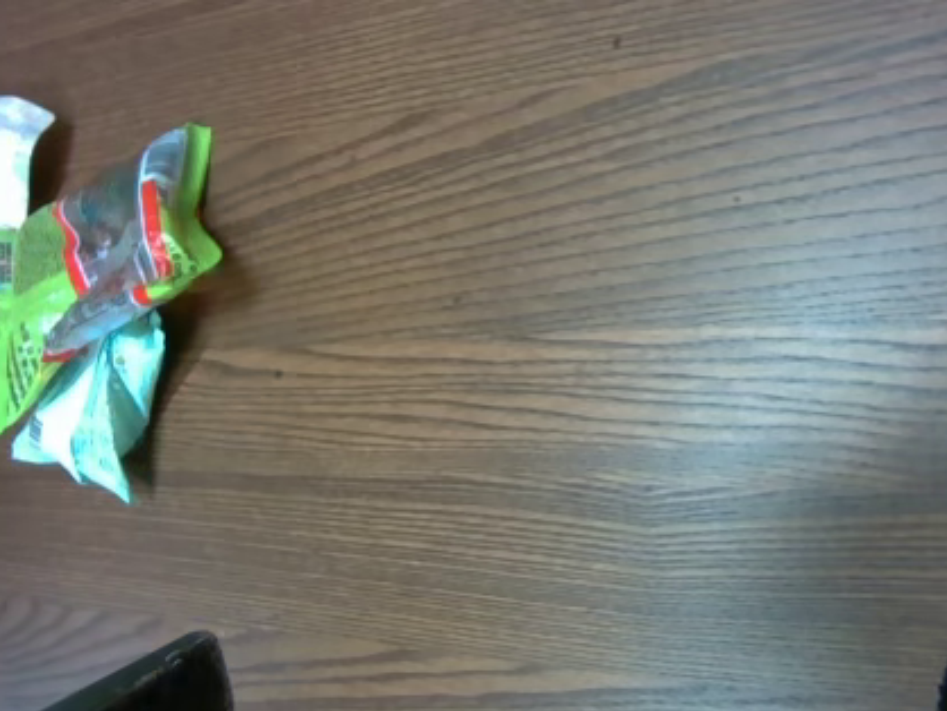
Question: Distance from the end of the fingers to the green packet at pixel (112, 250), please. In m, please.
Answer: 0.420

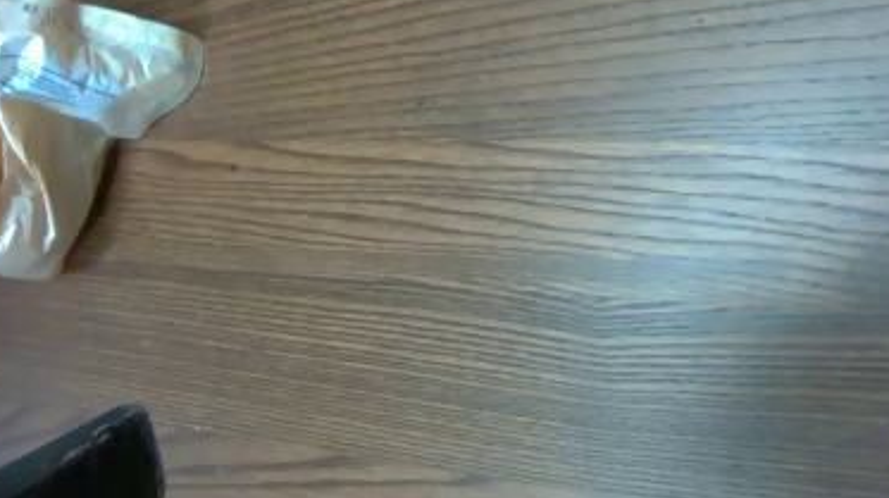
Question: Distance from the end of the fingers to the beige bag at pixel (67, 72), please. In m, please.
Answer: 0.406

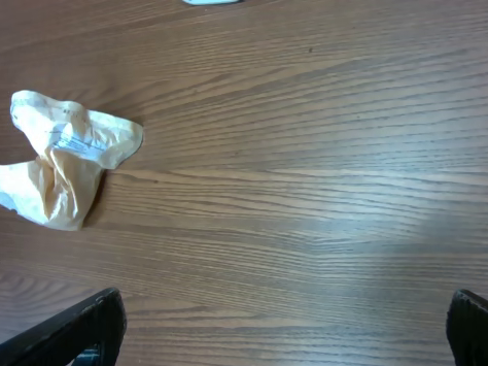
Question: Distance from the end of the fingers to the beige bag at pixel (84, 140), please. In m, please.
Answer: 0.425

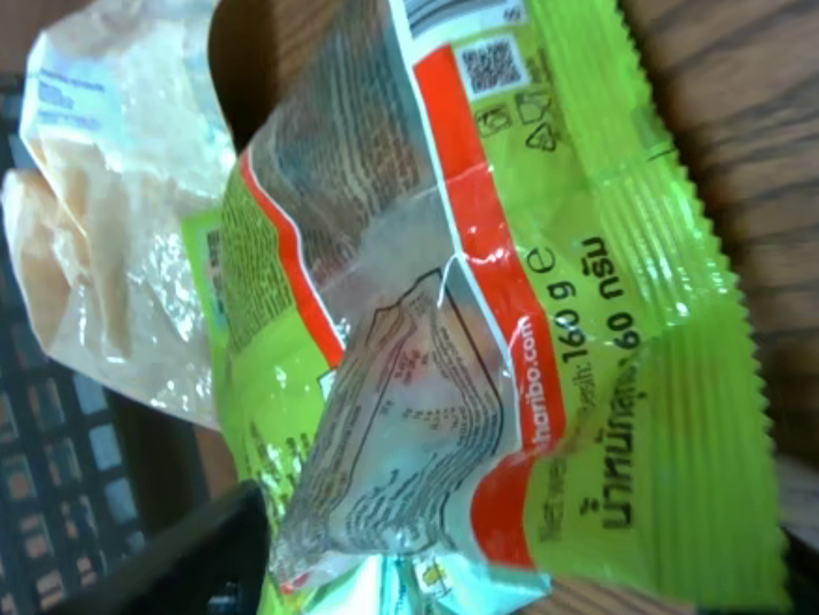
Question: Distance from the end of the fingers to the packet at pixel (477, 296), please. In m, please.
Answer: 0.035

